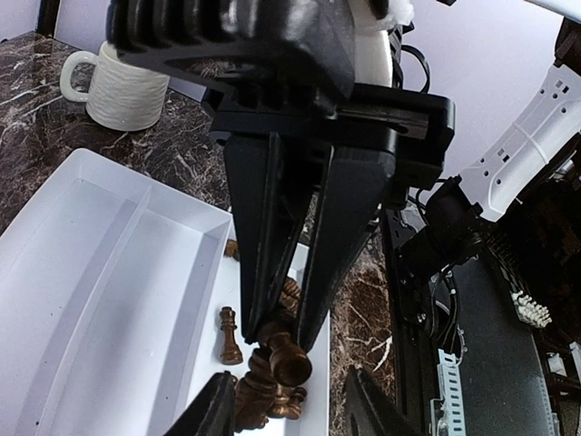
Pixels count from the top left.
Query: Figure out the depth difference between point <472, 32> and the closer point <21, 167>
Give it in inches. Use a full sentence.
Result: Along the viewing axis, point <472, 32> lies beyond point <21, 167> by 6.3 inches.
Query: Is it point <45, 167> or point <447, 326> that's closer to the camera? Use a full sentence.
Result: Of point <45, 167> and point <447, 326>, the camera is closer to point <45, 167>.
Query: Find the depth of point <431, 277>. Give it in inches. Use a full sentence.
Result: Point <431, 277> appears at a camera distance of 15.9 inches.
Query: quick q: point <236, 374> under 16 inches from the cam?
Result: Yes.
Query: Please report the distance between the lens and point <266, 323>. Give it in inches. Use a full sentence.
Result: The range from the camera to point <266, 323> is 4.5 inches.
